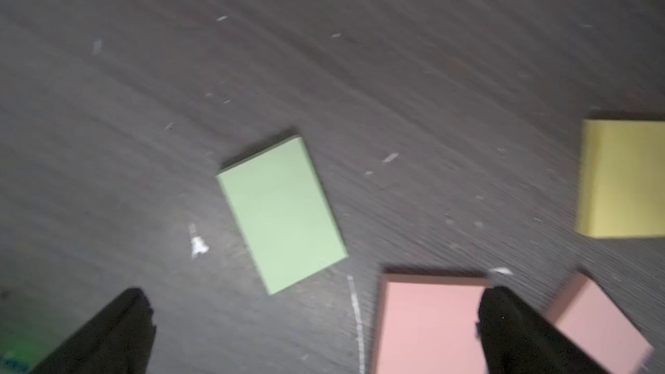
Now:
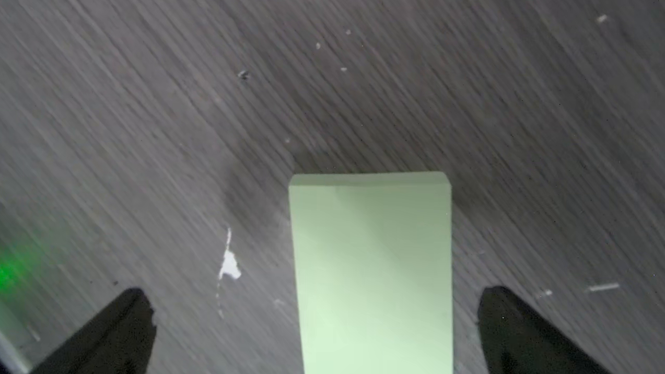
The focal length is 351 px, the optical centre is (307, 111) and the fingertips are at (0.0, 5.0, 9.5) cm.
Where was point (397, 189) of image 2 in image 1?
[277, 152]
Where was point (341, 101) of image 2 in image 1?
[231, 119]
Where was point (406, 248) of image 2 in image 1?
[291, 179]
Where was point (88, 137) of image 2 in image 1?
[73, 208]
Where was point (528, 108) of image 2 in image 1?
[322, 87]
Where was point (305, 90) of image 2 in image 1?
[209, 121]
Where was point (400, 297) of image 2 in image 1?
[298, 208]
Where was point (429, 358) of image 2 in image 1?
[322, 232]
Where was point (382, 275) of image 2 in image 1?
[285, 201]
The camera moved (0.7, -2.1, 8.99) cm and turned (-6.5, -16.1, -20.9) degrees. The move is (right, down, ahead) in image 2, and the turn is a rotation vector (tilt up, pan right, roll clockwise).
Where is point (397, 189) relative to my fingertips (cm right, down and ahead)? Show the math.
Match in image 1: (277, 152)
Lens distortion: small
Corrected for the turn = (277, 152) rotated by (6.5, 16.1, 20.9) degrees = (369, 117)
Disparity in y = 117 - 189 = -72 px
Pixels from centre = 117 - 111 = 6 px
Depth = (focal length · move down - pixels from centre · move ahead) / disparity = (351 · (-2.1) - 6 · 8.99) / (-72) = (-737.1 - 53.94) / (-72) = -791.04 / (-72) = 11.0 cm
Right of the camera = (x - centre x) · depth / focal length = (397 - 307) · 11.0 / 351 = 2.8 cm
Down from the camera = (y - centre y) · depth / focal length = (189 - 111) · 11.0 / 351 = 2.4 cm
Offset = (right, down, depth) - fingertips = (2.8, 2.4, 11.0) - (0.0, 5.0, 9.5) = (2.8, -2.6, 1.5) cm
Between the fingers? no
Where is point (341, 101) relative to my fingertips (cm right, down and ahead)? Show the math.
Match in image 1: (231, 119)
Lens distortion: small
Corrected for the turn = (231, 119) rotated by (6.5, 16.1, 20.9) degrees = (338, 70)
Disparity in y = 70 - 101 = -31 px
Pixels from centre = 70 - 111 = -41 px
Depth = (focal length · move down - pixels from centre · move ahead) / disparity = (351 · (-2.1) - (-41) · 8.99) / (-31) = (-737.1 - (-368.59)) / (-31) = -368.51 / (-31) = 11.9 cm
Right of the camera = (x - centre x) · depth / focal length = (341 - 307) · 11.9 / 351 = 1.2 cm
Down from the camera = (y - centre y) · depth / focal length = (101 - 111) · 11.9 / 351 = -0.3 cm
Offset = (right, down, depth) - fingertips = (1.2, -0.3, 11.9) - (0.0, 5.0, 9.5) = (1.2, -5.3, 2.4) cm
Between the fingers? no
